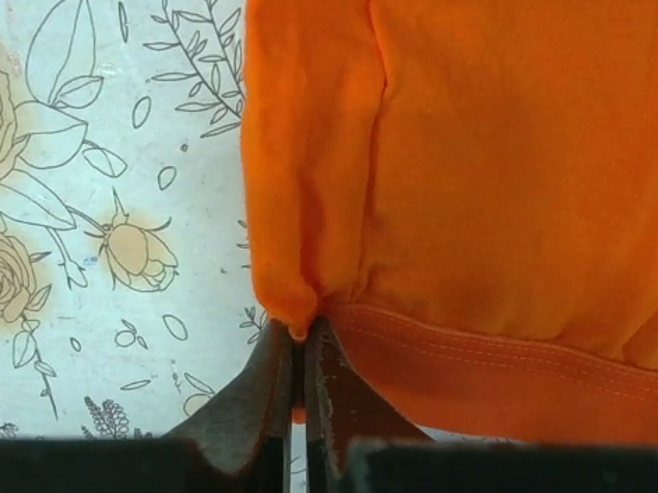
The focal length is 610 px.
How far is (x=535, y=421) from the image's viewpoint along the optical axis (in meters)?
0.159

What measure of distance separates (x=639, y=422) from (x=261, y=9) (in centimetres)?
13.9

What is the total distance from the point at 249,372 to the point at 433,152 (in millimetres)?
63

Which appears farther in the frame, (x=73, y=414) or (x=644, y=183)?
(x=73, y=414)

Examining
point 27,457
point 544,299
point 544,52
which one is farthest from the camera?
point 544,299

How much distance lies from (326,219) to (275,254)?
1.4 cm

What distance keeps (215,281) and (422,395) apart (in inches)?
2.39

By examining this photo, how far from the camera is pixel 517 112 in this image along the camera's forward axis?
0.431 ft

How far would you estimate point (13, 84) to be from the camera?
0.130m

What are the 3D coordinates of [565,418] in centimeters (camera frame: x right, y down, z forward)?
(6.2, 4.5, 15.9)

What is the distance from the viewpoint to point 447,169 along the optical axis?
0.135 meters

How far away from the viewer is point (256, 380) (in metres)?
0.100

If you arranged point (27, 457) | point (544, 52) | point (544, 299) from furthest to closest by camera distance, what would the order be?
point (544, 299) > point (544, 52) > point (27, 457)

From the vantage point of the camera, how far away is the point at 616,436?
161mm

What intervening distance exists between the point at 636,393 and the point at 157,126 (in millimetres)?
136

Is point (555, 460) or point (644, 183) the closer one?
point (555, 460)

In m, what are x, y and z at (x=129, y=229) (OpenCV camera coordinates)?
(-0.048, -0.004, 0.143)

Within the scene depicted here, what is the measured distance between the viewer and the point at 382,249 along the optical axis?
0.469 feet

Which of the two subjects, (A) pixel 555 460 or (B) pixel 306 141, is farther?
(B) pixel 306 141

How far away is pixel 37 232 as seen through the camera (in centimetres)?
14.3

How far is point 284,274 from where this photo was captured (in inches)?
5.40

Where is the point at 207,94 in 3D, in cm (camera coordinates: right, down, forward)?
(-2.7, -3.3, 13.2)

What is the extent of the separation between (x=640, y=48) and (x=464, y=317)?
7.0 centimetres
